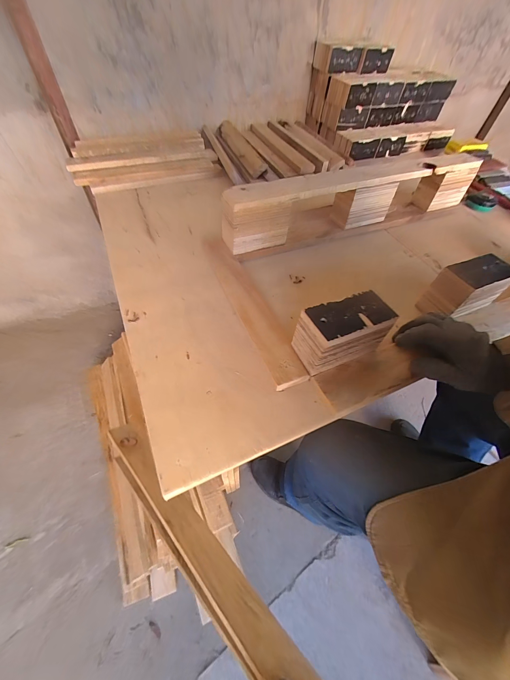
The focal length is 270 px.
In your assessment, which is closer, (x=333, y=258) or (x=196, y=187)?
(x=333, y=258)

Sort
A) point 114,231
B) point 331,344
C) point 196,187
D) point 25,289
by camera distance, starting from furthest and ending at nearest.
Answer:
point 25,289 > point 196,187 > point 114,231 > point 331,344

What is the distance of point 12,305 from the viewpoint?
3.387 ft

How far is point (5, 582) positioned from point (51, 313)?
87.1cm

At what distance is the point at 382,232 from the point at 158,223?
52.5 centimetres

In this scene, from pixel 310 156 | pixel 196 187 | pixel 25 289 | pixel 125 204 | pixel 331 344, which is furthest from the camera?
pixel 25 289

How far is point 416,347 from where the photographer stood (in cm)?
40.2

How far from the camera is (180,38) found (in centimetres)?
63.5

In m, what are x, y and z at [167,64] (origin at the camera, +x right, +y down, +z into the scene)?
(-0.221, -0.695, 0.683)

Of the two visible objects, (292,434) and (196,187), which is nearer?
(292,434)

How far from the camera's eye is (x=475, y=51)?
4.281 feet

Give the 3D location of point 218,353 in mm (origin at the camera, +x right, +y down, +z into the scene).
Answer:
(-56, 21, 414)

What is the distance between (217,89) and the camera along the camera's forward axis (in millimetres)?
766

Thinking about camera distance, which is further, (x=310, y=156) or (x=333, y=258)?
(x=310, y=156)

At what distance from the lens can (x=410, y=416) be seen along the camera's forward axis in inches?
39.82

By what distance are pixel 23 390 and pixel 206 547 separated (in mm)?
910

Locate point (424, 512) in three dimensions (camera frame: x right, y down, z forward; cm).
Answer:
(20.9, 21.4, 33.5)

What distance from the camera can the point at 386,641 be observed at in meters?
0.676

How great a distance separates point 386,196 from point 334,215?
0.121 meters

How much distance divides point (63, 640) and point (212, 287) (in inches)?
35.27

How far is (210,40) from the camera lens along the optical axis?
2.153 ft

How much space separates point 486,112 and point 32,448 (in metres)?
2.754

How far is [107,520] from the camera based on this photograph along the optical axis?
2.532ft
